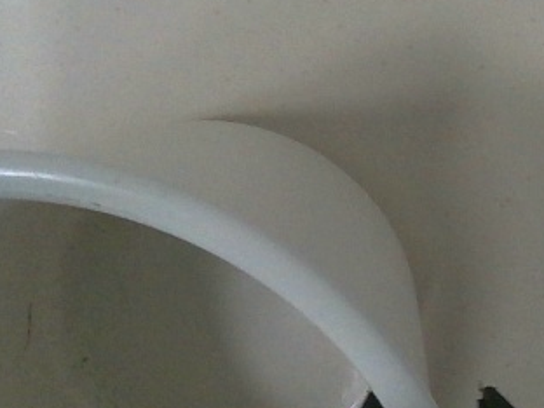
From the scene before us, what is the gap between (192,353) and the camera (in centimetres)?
15.6

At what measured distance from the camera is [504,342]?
149 mm

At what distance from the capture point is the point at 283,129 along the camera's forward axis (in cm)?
15.0

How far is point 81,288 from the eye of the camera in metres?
0.154

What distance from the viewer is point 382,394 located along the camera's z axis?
7.3cm

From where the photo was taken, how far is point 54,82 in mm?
157

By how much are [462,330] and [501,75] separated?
5.6cm

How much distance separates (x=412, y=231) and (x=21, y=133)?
88 mm

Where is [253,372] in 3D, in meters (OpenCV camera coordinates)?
(-0.004, 0.038, 0.155)

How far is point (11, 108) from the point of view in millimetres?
158

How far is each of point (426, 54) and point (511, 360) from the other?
0.070 meters

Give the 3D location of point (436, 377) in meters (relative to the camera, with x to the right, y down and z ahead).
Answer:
(0.037, 0.039, 0.153)

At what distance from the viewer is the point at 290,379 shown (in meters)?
0.154

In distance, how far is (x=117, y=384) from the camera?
0.522 ft

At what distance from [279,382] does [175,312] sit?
0.028m

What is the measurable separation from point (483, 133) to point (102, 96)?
8.2 cm

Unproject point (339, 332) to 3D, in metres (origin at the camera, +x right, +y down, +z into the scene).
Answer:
(0.007, 0.013, 0.071)

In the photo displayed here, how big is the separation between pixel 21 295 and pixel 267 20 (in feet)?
0.250
